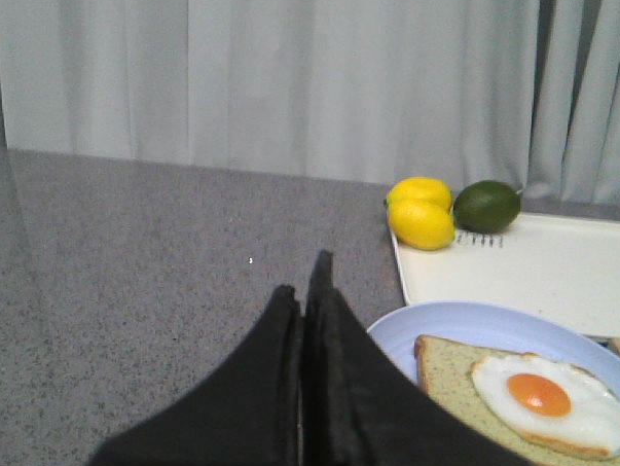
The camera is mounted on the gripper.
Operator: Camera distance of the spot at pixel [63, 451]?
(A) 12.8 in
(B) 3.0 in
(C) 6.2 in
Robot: A
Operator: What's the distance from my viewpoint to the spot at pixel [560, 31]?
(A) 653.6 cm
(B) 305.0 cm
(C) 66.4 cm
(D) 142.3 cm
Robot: C
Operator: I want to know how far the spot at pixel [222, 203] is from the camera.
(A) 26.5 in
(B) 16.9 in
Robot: A
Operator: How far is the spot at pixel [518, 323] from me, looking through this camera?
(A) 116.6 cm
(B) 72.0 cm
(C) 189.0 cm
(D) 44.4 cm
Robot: D
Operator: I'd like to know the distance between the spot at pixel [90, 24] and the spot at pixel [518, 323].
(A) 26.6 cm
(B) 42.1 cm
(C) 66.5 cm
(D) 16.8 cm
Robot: C
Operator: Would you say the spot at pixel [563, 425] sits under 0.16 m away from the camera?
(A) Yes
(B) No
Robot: B
